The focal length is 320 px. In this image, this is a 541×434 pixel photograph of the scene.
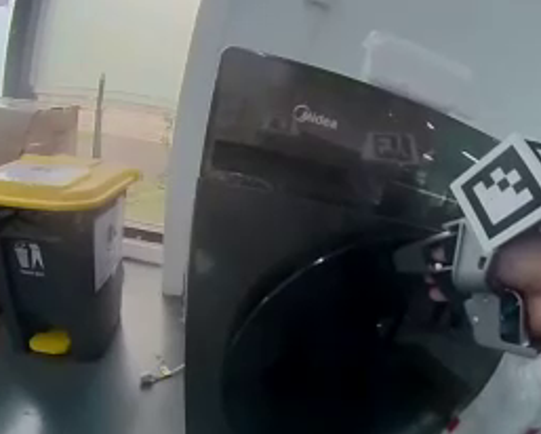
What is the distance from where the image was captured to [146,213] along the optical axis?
4.900 feet

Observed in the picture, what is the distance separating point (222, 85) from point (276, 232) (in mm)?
165

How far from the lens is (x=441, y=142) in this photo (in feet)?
1.12

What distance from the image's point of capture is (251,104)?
1.076ft

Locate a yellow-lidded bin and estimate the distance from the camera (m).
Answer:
(45, 258), 0.784 m

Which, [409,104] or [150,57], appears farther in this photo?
[150,57]

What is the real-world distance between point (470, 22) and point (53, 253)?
60.56 inches

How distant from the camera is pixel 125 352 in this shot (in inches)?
37.91

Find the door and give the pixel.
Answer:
(310, 329)

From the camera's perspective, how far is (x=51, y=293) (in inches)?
32.30

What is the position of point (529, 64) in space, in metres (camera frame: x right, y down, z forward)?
(0.995, -0.692, 1.025)

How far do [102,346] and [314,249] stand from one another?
0.87 metres

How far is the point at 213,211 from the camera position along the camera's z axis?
1.186 ft

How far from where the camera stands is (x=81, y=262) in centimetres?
80.9

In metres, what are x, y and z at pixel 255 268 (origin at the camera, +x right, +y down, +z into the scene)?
(-0.019, 0.061, 0.382)

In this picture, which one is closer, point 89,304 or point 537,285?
point 537,285

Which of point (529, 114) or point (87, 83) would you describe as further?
point (87, 83)

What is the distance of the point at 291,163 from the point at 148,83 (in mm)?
1261

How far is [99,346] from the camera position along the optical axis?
90.6 centimetres
